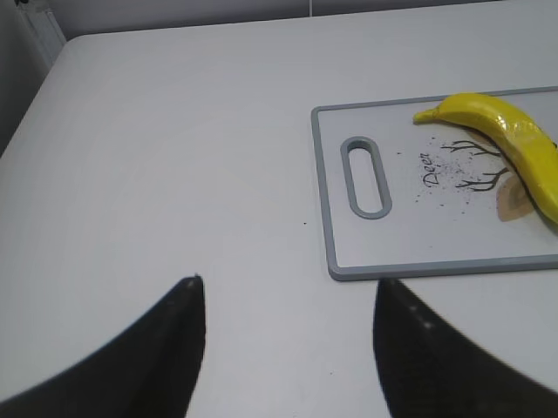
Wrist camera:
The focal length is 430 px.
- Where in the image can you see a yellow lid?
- no yellow lid visible
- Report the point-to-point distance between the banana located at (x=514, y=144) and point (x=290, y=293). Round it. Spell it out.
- twenty-six centimetres
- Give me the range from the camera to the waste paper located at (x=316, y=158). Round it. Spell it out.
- not visible
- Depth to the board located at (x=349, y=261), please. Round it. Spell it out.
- thirty-eight centimetres
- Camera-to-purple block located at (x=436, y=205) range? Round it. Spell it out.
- no purple block in view
